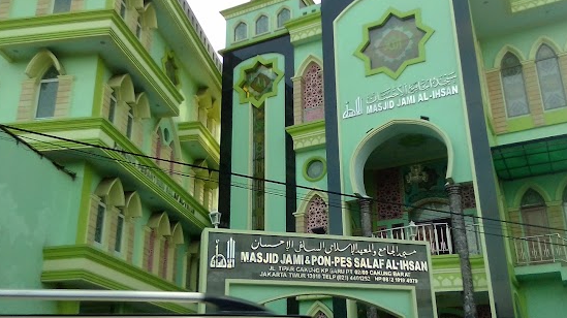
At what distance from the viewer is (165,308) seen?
16987mm

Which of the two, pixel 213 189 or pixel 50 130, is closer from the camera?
pixel 50 130

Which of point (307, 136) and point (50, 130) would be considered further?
point (307, 136)

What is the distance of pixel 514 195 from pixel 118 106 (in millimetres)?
11207

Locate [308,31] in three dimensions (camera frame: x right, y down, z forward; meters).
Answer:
(0.80, -4.10, 18.52)

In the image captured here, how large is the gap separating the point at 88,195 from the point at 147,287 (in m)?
3.29

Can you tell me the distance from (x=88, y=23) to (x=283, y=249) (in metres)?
7.64

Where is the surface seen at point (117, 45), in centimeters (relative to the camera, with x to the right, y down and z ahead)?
(-410, -279, 1441)

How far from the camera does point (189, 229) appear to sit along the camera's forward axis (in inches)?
768

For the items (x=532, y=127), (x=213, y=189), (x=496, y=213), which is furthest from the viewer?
(x=213, y=189)

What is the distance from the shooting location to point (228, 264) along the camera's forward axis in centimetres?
1067

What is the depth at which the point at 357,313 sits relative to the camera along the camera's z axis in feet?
47.6

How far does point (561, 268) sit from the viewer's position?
13846 millimetres

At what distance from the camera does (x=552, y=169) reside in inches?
620

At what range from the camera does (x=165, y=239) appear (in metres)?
17.9

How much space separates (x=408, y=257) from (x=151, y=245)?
851 cm

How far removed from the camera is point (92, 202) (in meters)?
13.9

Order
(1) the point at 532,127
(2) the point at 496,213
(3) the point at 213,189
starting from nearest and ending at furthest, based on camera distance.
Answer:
(2) the point at 496,213
(1) the point at 532,127
(3) the point at 213,189

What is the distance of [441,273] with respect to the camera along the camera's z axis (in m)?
13.2

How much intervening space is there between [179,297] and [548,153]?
14.6m

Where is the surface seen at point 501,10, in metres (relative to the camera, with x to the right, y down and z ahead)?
(6.05, -4.12, 15.76)

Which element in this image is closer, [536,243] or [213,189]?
[536,243]

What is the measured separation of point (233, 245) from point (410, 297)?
3.55 metres
